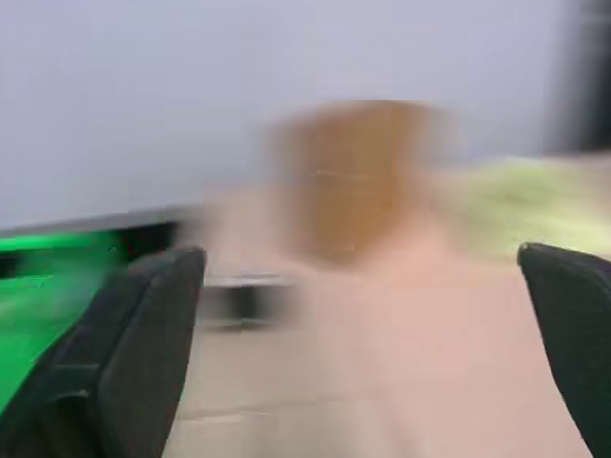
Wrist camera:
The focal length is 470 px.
nearest pick (the spot at (x=42, y=370), the spot at (x=529, y=267)): spot at (x=42, y=370)
nearest pick (the spot at (x=546, y=271), the spot at (x=141, y=298)): spot at (x=141, y=298)
nearest pick (the spot at (x=145, y=286), the spot at (x=575, y=112)): spot at (x=145, y=286)
